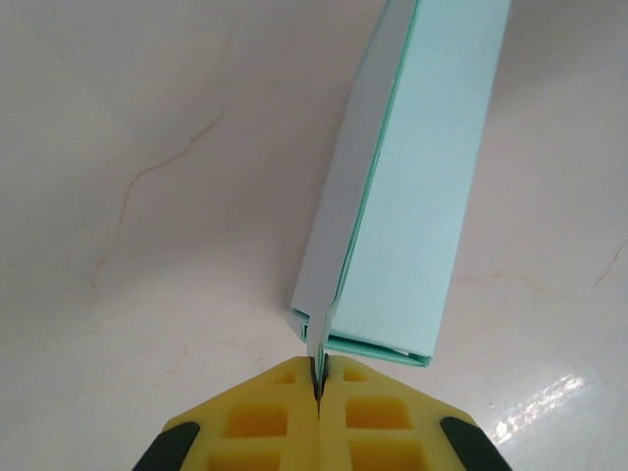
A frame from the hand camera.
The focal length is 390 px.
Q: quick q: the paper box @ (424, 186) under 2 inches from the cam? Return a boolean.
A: False
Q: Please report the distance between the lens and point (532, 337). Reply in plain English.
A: Approximately 9.0 inches.
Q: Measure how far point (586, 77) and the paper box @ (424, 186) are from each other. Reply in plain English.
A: Just about 8.7 inches.
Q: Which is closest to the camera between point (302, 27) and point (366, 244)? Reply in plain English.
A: It's point (366, 244).
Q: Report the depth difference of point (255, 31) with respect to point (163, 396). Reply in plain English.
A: The gap is 1.5 inches.
